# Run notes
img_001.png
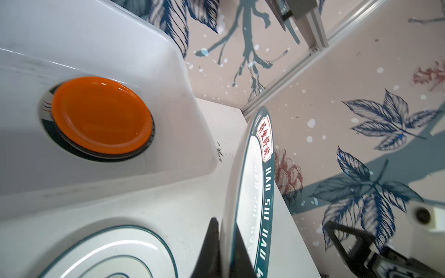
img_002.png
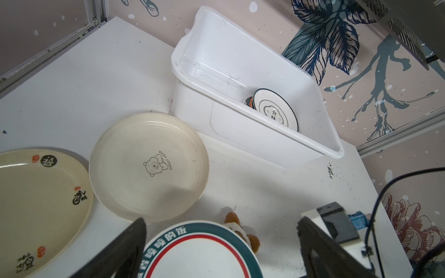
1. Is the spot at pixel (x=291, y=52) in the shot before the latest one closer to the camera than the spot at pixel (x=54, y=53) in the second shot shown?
No
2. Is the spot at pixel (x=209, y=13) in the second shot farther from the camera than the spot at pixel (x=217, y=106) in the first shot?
No
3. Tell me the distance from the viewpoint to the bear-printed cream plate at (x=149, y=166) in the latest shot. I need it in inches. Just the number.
11.5
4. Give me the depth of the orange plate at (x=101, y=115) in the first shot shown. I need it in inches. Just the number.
11.4
